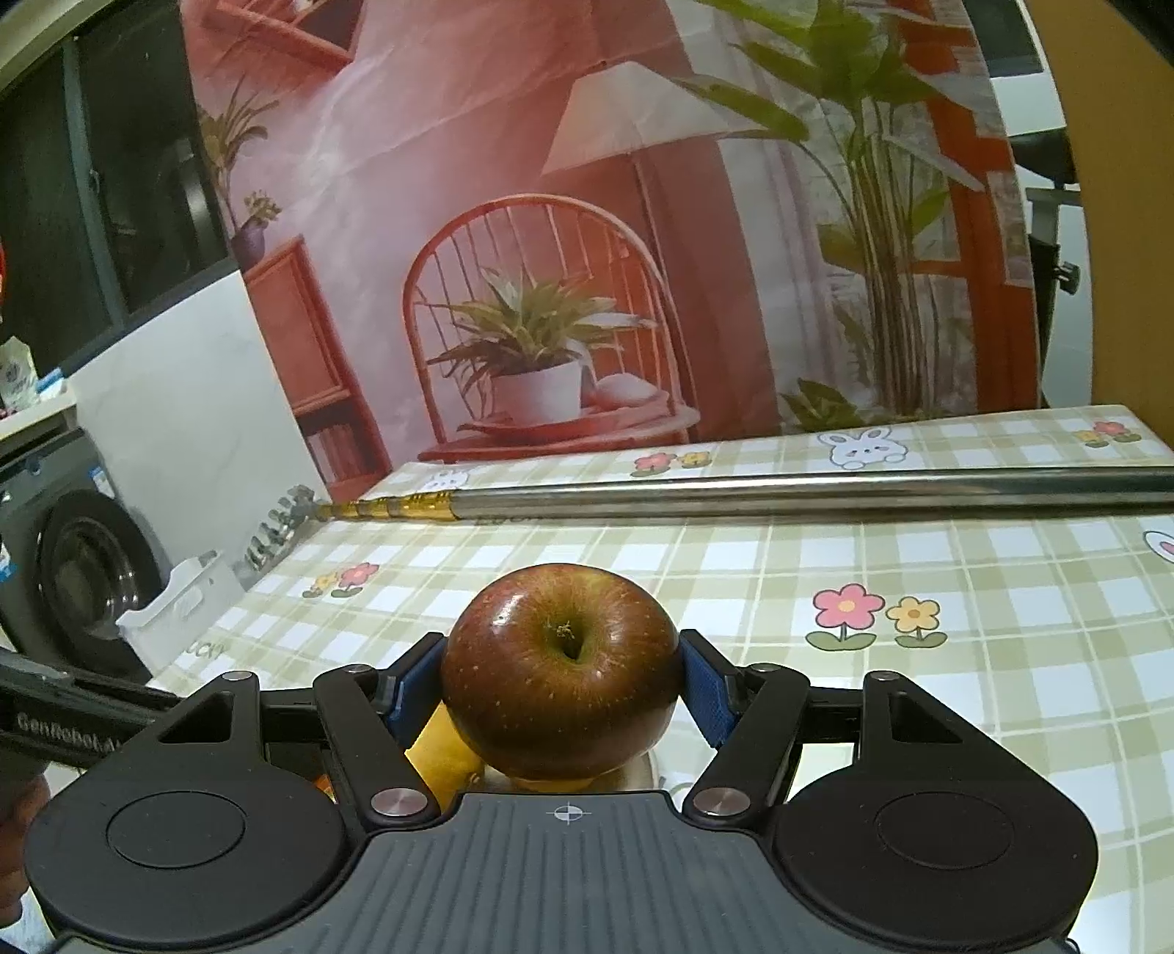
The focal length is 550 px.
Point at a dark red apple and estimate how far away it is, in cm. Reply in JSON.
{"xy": [560, 671], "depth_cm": 11.6}
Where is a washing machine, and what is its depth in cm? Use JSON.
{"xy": [111, 577], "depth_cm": 116.1}
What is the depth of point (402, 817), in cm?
5.4
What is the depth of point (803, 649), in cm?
26.4
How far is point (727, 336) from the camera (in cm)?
66.4
